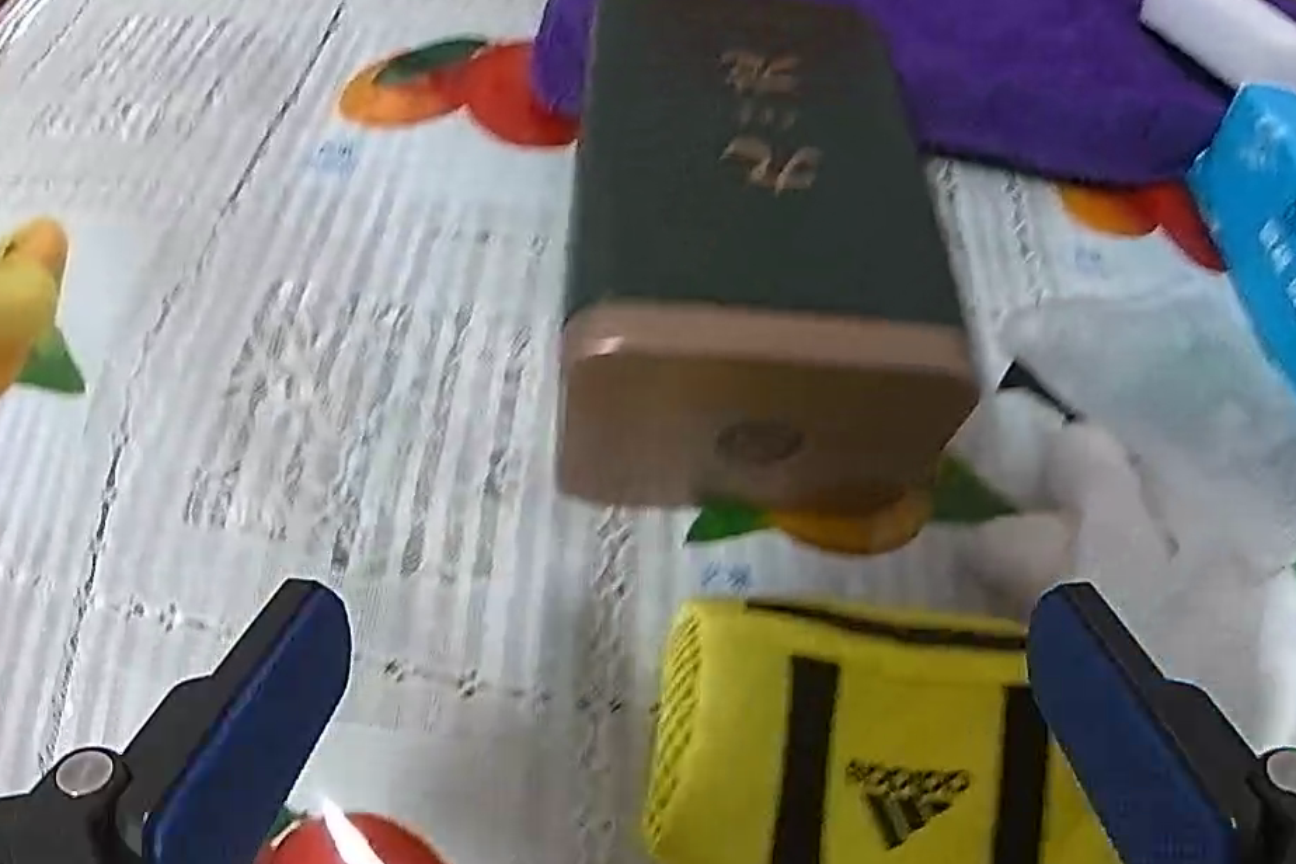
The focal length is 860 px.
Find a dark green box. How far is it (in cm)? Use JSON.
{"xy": [746, 205], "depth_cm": 16.7}
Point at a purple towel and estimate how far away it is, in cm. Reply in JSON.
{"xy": [985, 37], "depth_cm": 32.4}
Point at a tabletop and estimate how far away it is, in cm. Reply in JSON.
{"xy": [0, 500], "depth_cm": 16.2}
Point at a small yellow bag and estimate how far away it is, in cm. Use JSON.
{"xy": [887, 794], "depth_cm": 14.8}
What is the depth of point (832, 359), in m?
0.15
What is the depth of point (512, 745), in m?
0.16
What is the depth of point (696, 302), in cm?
15.3
